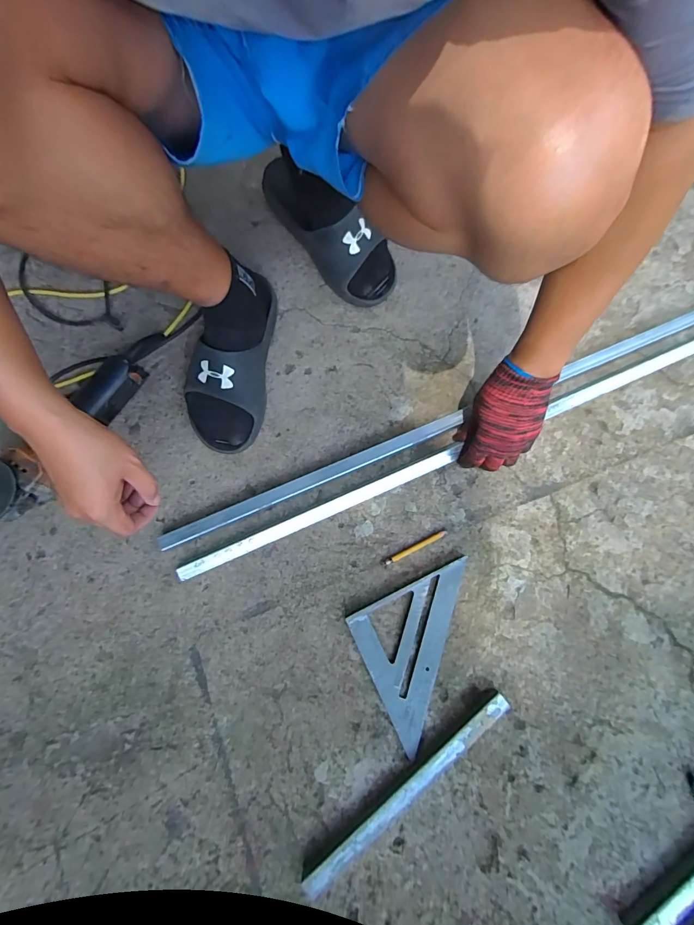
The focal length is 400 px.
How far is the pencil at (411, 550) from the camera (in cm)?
54.2
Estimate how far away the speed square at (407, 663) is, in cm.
50.2
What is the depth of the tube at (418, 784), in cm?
45.6
